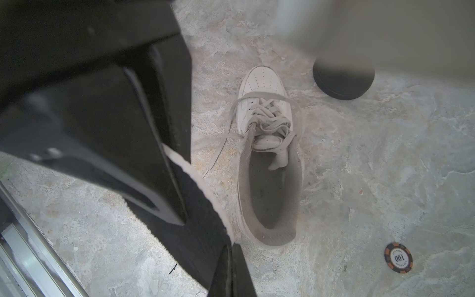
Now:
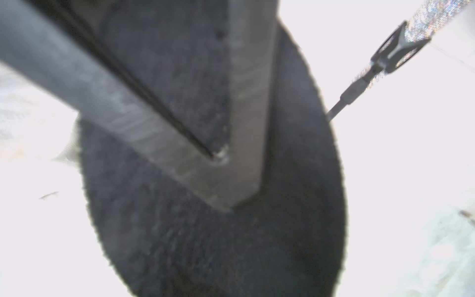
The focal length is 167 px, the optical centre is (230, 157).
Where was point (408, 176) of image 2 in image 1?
out of view
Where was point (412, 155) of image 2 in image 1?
out of view
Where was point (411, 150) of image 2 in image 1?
out of view
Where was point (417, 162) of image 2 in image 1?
out of view
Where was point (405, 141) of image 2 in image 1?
out of view
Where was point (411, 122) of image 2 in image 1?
out of view
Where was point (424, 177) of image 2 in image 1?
out of view
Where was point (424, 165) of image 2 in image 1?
out of view
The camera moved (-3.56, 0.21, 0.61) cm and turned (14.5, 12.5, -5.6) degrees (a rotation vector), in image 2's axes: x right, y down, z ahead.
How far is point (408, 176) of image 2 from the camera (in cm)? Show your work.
In image 1: out of view, so can't triangulate
Depth ≈ 43.1 cm
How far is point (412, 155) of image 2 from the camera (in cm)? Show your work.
In image 1: out of view, so can't triangulate
Depth ≈ 43.5 cm
